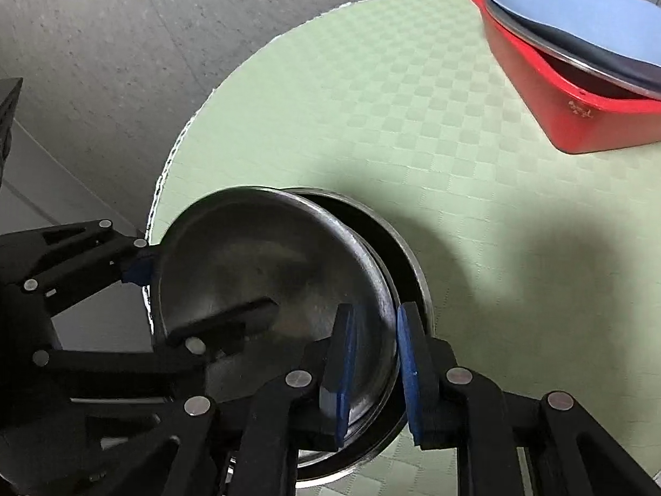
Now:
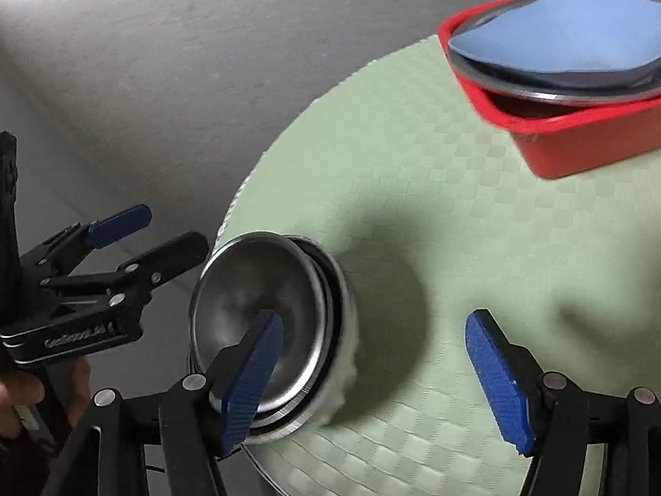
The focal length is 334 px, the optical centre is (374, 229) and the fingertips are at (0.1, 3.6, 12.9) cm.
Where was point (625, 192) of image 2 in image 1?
[636, 178]
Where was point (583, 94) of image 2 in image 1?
[638, 84]
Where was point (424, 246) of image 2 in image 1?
[445, 209]
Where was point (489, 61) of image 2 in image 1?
[549, 25]
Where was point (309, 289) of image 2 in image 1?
[358, 264]
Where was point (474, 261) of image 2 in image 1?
[506, 230]
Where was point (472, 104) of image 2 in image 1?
[520, 64]
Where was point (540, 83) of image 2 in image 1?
[602, 62]
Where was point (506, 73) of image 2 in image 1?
[569, 42]
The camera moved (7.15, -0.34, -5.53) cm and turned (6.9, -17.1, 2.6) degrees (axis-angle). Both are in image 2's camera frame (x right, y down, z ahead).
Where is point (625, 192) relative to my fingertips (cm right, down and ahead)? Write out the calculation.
Same point in image 1: (636, 178)
Lens distortion: too large to triangulate
Depth by eye ≈ 18.9 cm
Right of the camera ≈ 18.0 cm
Down from the camera ≈ -2.7 cm
Offset = (right, down, depth) - fingertips = (18.0, -2.7, 18.9) - (0.1, 3.6, 12.9) = (17.9, -6.3, 6.0) cm
Would the fingertips close on that exact spot? no
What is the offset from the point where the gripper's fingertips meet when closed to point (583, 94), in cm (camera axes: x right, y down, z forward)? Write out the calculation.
Same point in image 1: (638, 84)
Lens distortion: too large to triangulate
Depth by eye ≈ 14.9 cm
Right of the camera ≈ 11.7 cm
Down from the camera ≈ -7.6 cm
Offset = (right, down, depth) - fingertips = (11.7, -7.6, 14.9) - (0.1, 3.6, 12.9) = (11.6, -11.2, 2.0) cm
Would the fingertips close on that exact spot? no
